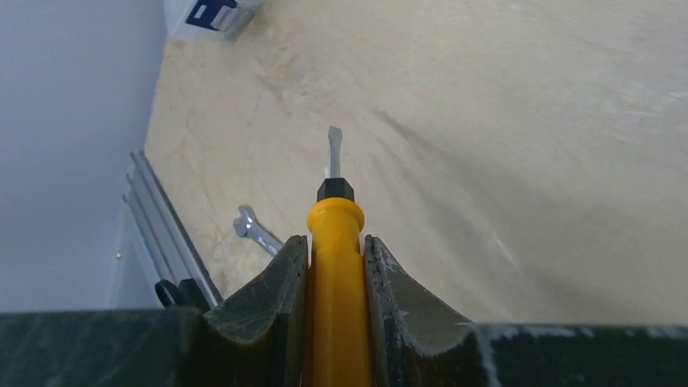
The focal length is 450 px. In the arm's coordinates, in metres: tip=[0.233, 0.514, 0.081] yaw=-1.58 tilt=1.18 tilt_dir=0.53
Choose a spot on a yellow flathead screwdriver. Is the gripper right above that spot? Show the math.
Yellow flathead screwdriver: pixel (336, 218)
Spot straight below the gripper: (443, 242)
Error right in the picture ≈ 0.011 m (as if seen from straight overhead; perspective puts the point's pixel left of the landing spot)
Error up in the picture ≈ 0.010 m
Picture right, in the arm's axes = (cos(yaw), sin(yaw)) = (cos(-1.58), sin(-1.58)) = (-0.009, -1.000)
Picture up, in the arm's axes = (-sin(yaw), cos(yaw)) = (1.000, -0.009)
Move = error right × picture right + error up × picture up = 0.011 × (-0.009, -1.000) + 0.010 × (1.000, -0.009) = (0.010, -0.011) m
Goal = tip + move = (0.233, 0.514) + (0.010, -0.011) = (0.243, 0.503) m
Length of the move = √(0.010² + (-0.011)²) = 0.015 m
Lined up (within 0.02 m)? 0.015 < 0.02, so yes
